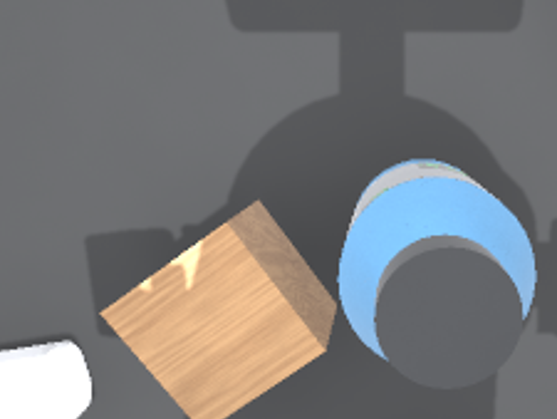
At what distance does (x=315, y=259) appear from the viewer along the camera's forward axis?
229mm

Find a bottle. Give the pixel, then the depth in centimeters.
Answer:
(444,281), 12.2 centimeters

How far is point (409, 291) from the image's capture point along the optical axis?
12.3 centimetres

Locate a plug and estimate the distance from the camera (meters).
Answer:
[1, 395], 0.224 meters

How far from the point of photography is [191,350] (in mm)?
192

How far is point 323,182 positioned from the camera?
225mm

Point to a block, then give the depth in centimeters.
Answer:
[226,318], 18.8 centimeters

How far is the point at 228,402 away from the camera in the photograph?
192 millimetres
